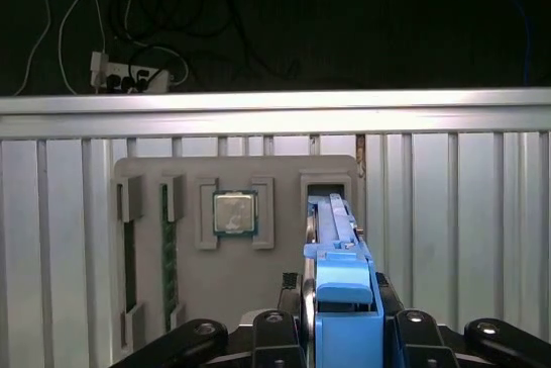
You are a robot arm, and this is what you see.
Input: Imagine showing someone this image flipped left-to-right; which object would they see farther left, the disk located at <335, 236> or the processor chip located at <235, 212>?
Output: the disk
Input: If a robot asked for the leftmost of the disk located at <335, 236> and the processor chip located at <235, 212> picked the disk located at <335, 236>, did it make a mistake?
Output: yes
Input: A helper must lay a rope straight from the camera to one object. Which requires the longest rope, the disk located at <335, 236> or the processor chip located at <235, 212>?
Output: the processor chip
